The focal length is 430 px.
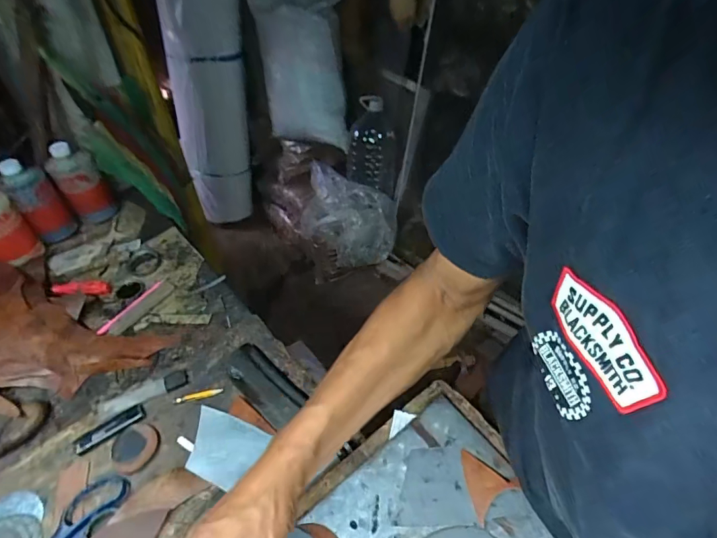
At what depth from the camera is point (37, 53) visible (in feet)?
2.27

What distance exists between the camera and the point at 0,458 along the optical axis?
0.54m

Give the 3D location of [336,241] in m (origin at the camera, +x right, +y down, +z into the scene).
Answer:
(-0.087, -0.109, 1.729)

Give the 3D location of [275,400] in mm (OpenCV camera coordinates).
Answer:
(-104, 165, 543)

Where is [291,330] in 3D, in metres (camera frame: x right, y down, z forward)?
(-0.310, 0.284, 1.998)

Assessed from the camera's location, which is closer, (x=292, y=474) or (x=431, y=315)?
(x=292, y=474)

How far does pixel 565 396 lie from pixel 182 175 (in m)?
1.01

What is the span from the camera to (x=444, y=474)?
18.03 inches

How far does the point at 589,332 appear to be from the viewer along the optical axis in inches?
9.81

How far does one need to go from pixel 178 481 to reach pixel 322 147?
150.4cm

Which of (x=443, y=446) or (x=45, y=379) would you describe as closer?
(x=443, y=446)

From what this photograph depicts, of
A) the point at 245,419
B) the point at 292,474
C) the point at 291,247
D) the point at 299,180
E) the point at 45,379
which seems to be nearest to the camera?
the point at 292,474

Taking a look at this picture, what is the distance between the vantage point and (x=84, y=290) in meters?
0.70

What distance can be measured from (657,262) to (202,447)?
0.49m

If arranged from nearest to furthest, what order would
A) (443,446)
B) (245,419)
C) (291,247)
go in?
(443,446), (245,419), (291,247)

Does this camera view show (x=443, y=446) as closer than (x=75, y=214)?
Yes

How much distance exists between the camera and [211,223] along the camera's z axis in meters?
2.11

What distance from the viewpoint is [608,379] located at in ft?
0.80

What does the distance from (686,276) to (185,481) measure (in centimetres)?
51.6

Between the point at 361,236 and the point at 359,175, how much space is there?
0.25 metres

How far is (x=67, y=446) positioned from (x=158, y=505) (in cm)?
15.8

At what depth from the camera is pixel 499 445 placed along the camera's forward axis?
1.586ft

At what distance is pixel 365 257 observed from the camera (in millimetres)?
1673
